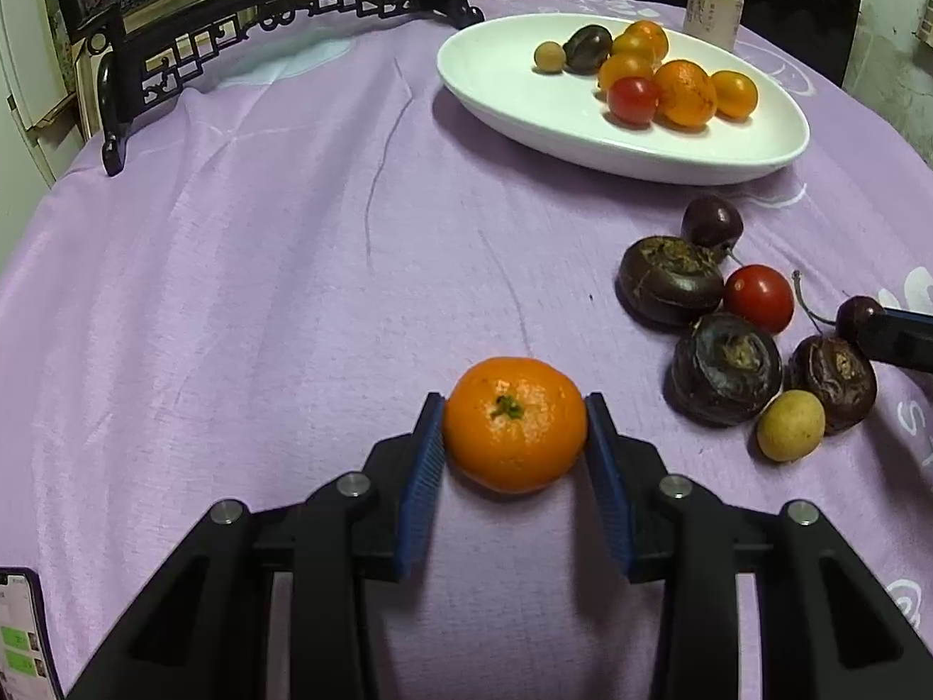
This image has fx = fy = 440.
[request] A mislabeled point sits on the red tomato seen at column 758, row 294 although it was supposed to mark the orange seen at column 514, row 419. Is the mistake an offset to the left or right?
[reply] Right.
[request] If we want the red tomato seen at column 758, row 294 and the orange seen at column 514, row 419 less likely to touch, which way should the orange seen at column 514, row 419 be nudged sideways in the picture, left or right?
[reply] Left.
